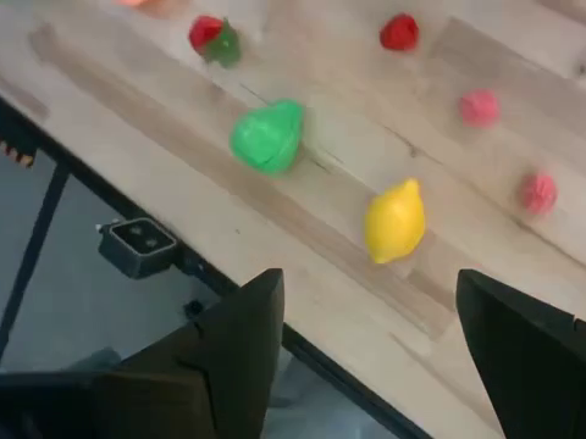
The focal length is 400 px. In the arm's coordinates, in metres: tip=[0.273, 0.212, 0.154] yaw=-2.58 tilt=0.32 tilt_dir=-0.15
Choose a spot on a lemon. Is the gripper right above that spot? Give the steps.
Lemon: pixel (396, 220)
Where the gripper would land: (422, 208)
Offset right in the image ≈ -0.016 m
Offset up in the image ≈ -0.007 m
Image right, in the arm's axes = (cos(yaw), sin(yaw)) = (cos(-2.58), sin(-2.58)) = (-0.846, -0.533)
Image up, in the arm's axes = (-sin(yaw), cos(yaw)) = (0.533, -0.846)
Move = offset right × image right + offset up × image up = -0.016 × (-0.846, -0.533) + (-0.007) × (0.533, -0.846) = (0.010, 0.014) m
Target = tip + move = (0.273, 0.212) + (0.010, 0.014) = (0.283, 0.226) m
Distance to move = √(0.010² + 0.014²) = 0.017 m
Lined up (within 0.02 m)? 0.017 < 0.02, so yes
